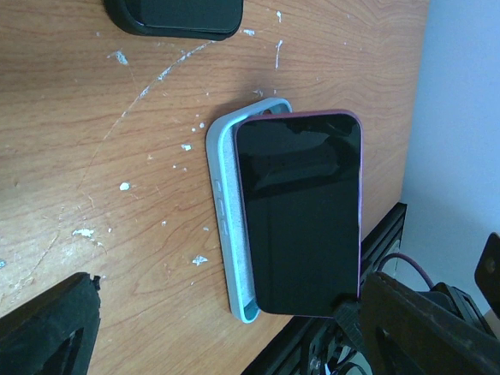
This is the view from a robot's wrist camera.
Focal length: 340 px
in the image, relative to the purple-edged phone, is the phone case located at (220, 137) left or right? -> left
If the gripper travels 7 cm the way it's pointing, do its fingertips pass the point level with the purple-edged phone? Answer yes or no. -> no
